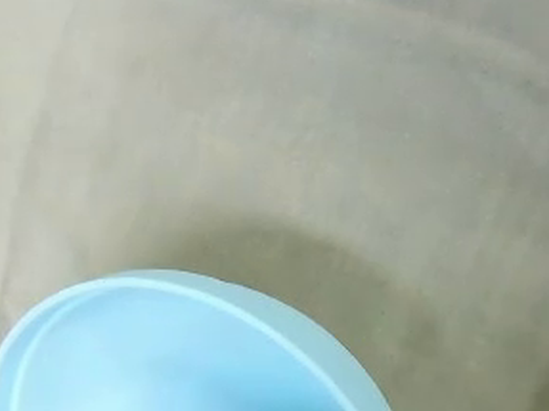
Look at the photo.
> Who's closer to the camera, pixel column 10, row 134 or pixel column 276, row 14? Tell me briefly.
Pixel column 276, row 14 is the nearer one.
> Depth comparison between pixel column 268, row 366 and pixel column 186, row 163: which is farther? Tell me briefly.
Looks like pixel column 186, row 163.
> Pixel column 186, row 163 to pixel column 393, row 176, how far? Tell me briefly.
Best guess: 0.057 metres.
> I'd like the distance from the camera to pixel column 530, row 280. Tell me briefly.
Around 0.156 metres.
> camera to pixel column 393, row 176 distance pls
Tell me briefly.
Close to 0.166 metres.
> does pixel column 440, row 304 exceed 0.35 metres in distance from the camera
Reply YES or NO.
NO
> Distance between pixel column 10, row 134 and pixel column 440, row 304 please
Tell me briefly.
It comes to 0.141 metres.
> Pixel column 530, row 280 from pixel column 276, row 14, distance? Tell me briefly.
Roughly 0.091 metres.
